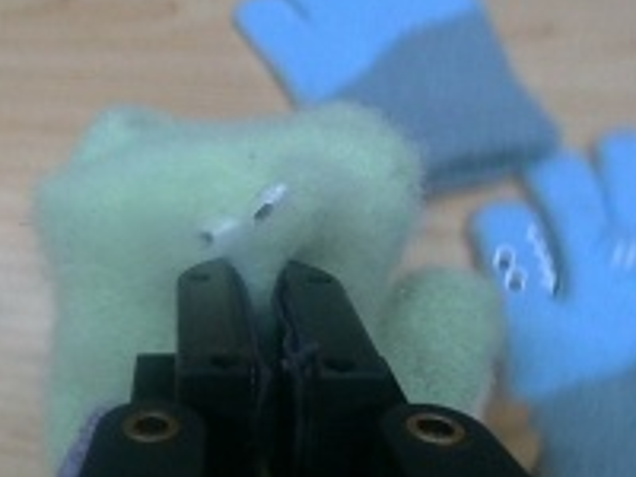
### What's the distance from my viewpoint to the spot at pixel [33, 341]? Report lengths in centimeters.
18.3

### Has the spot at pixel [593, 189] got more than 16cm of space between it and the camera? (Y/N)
Y.

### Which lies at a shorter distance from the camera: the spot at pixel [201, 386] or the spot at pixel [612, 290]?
spot at pixel [201, 386]

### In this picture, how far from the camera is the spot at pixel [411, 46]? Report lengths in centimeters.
24.0

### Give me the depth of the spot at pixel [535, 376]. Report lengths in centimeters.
18.4

